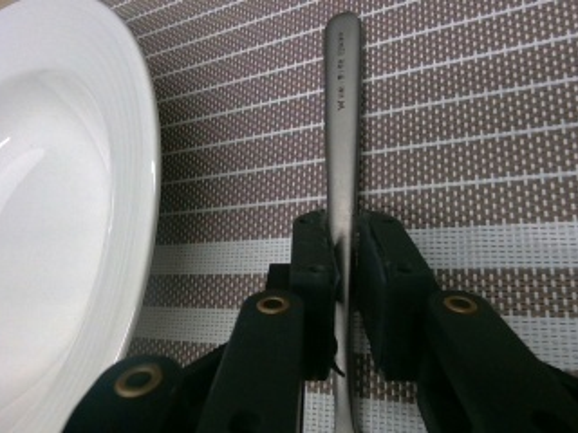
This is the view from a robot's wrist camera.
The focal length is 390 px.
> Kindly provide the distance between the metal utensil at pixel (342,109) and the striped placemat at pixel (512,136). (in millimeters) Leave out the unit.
49
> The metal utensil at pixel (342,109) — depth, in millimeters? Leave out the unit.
122
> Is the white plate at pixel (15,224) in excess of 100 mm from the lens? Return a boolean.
true
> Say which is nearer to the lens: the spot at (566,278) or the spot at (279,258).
spot at (566,278)
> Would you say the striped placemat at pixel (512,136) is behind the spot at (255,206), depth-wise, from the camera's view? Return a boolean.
false
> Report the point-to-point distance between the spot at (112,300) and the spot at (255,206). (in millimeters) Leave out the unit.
52
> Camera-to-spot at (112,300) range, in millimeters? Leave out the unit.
112
